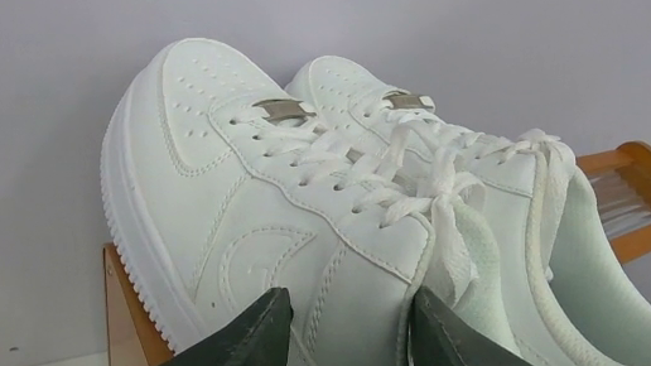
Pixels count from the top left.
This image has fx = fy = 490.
- If the camera swivels sideways, in which direction, left or right, does the rubber sole at <143, 254> get centred before it is lost?
- Left.
- Drawing a vertical line through the white sneaker at <611, 340>, how many of the small metal tag at <280, 110> and the white sneaker at <611, 340> lie strictly to its right in the picture: one or none?
- None.
- If the robot pushed the small metal tag at <280, 110> sideways toward the rubber sole at <143, 254>, would it push to the left or right, as seen by the camera?
- Left.
- If this photo were turned upside down, which would then appear lower in it: the rubber sole at <143, 254> or the small metal tag at <280, 110>?
- The small metal tag.
- Someone sharing the camera's viewpoint is told to glance toward the white sneaker at <611, 340>. With 12 o'clock straight ahead, should they glance nearer 3 o'clock or 9 o'clock?
- 3 o'clock.
